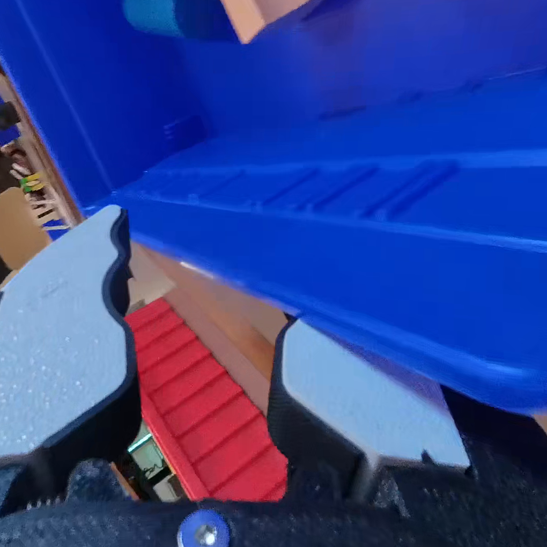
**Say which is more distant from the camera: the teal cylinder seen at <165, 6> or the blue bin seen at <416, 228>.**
The teal cylinder

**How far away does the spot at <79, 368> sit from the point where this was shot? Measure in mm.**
About 72mm

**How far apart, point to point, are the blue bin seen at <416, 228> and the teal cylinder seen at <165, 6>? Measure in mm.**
About 170mm

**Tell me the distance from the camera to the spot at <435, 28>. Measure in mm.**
About 142mm

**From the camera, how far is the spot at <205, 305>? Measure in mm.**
About 462mm

